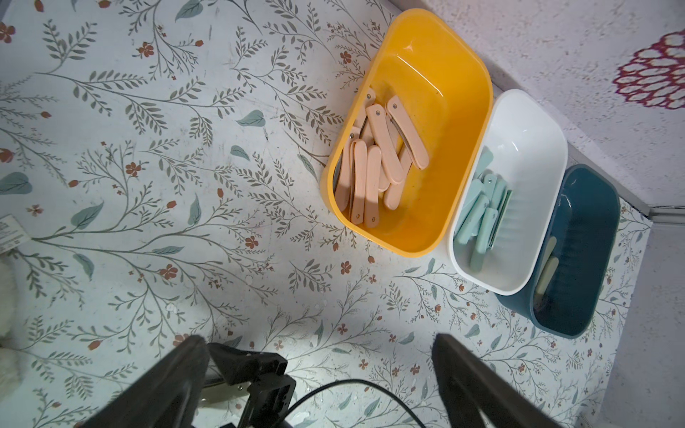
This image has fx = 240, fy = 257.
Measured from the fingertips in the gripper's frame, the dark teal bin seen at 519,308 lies 29.4 cm to the right, 19.8 cm down and 20.0 cm forward.
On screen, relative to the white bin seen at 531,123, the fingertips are lower.
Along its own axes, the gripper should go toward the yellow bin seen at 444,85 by 16.5 cm to the right and 8.6 cm up.
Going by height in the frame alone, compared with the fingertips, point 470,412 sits lower.
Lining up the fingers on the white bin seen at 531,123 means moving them 30.1 cm to the right and 3.9 cm up.
